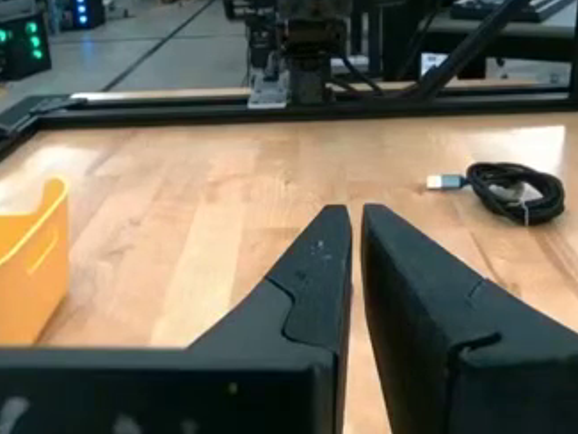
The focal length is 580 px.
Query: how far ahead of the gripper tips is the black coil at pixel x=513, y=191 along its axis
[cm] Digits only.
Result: 36.4
